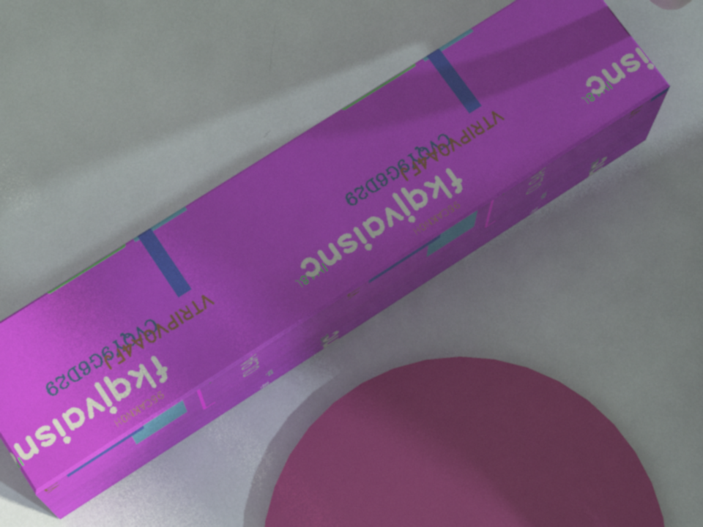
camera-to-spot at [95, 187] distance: 48.8 centimetres
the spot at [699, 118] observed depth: 49.5 centimetres
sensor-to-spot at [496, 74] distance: 45.5 centimetres
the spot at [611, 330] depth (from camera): 47.7 centimetres
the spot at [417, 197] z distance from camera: 44.5 centimetres
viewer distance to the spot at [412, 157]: 44.8 centimetres
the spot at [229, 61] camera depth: 49.9 centimetres
